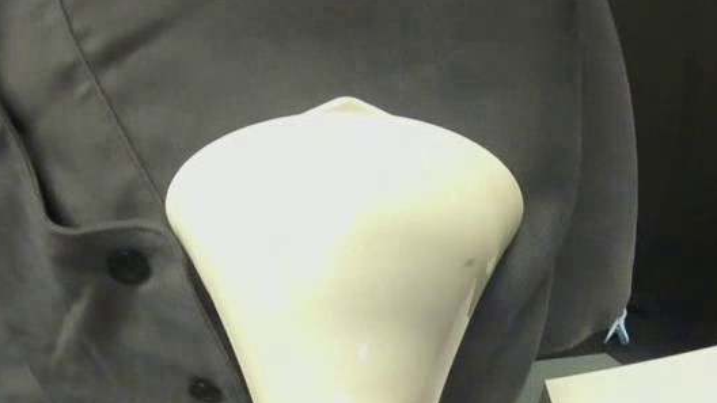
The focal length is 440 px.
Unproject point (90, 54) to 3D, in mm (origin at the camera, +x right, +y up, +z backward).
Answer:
(-82, 62, -118)

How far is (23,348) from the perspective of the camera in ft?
0.53

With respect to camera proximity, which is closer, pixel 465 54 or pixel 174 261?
pixel 465 54

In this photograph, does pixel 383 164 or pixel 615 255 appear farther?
pixel 615 255

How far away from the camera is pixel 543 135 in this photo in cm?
12.7

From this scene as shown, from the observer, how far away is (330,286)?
12.0 cm

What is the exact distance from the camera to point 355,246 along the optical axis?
123mm

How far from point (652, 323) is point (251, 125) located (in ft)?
4.31

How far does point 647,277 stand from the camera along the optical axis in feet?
3.19

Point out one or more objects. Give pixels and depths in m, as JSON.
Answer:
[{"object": "white garment steamer", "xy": [345, 326], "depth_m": 0.117}, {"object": "grey button-up shirt", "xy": [280, 12], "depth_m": 0.118}]

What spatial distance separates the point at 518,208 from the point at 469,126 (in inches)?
1.38

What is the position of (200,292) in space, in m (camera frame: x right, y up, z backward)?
(-0.057, -0.035, -0.151)

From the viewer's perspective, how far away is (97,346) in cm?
16.4

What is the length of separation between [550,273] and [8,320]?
241 mm

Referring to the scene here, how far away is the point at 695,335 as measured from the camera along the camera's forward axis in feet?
3.31

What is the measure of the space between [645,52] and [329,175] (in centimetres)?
89.5

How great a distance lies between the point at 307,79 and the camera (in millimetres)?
128

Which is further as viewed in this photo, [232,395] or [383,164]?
[232,395]
